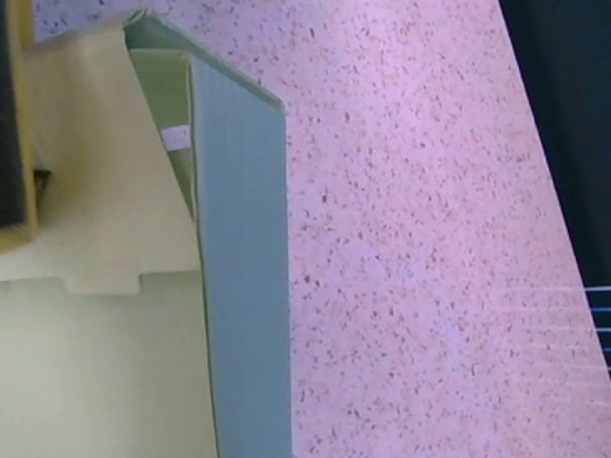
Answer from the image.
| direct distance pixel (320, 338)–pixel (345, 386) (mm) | 27 |
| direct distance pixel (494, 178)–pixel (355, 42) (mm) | 137 |
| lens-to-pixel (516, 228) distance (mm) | 419 |
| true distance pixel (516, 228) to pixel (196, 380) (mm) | 325 |
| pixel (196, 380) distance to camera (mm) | 132 |
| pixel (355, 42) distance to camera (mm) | 312 |
